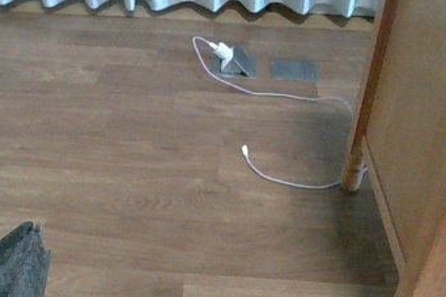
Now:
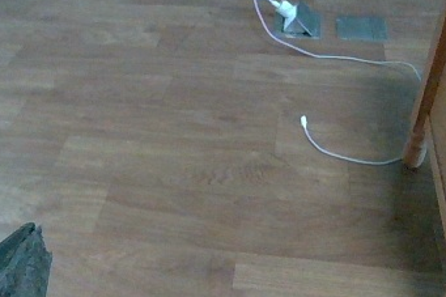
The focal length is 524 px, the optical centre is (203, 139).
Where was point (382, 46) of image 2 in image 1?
[314, 85]
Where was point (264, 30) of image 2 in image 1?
[204, 69]
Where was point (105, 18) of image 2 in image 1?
[42, 57]
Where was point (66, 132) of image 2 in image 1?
[0, 162]
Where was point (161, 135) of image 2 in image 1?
[102, 164]
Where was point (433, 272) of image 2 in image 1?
[378, 285]
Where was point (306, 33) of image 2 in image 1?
[243, 73]
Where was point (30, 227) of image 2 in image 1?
on the gripper
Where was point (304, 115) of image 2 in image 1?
[245, 145]
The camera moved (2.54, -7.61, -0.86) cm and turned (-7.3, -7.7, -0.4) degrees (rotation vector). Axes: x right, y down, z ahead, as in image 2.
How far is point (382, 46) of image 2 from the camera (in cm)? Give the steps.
Match in image 1: (314, 85)
Lens distortion: small
Corrected for the turn = (314, 85) rotated by (7.3, 7.7, 0.4) degrees = (394, 14)
Disparity in y = 14 - 46 = -32 px
Pixels from centre = 14 - 139 = -125 px
Depth = (focal length * move down - pixels from centre * move ahead) / disparity = (524 * (-7.61) - (-125) * (-0.86)) / (-32) = (-3987.64 - 107.5) / (-32) = -4095.14 / (-32) = 128.0 cm
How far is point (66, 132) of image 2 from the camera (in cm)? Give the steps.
Match in image 1: (0, 162)
Lens distortion: small
Corrected for the turn = (0, 162) rotated by (7.3, 7.7, 0.4) degrees = (77, 94)
Disparity in y = 94 - 132 = -38 px
Pixels from centre = 94 - 139 = -45 px
Depth = (focal length * move down - pixels from centre * move ahead) / disparity = (524 * (-7.61) - (-45) * (-0.86)) / (-38) = (-3987.64 - 38.7) / (-38) = -4026.34 / (-38) = 106.0 cm
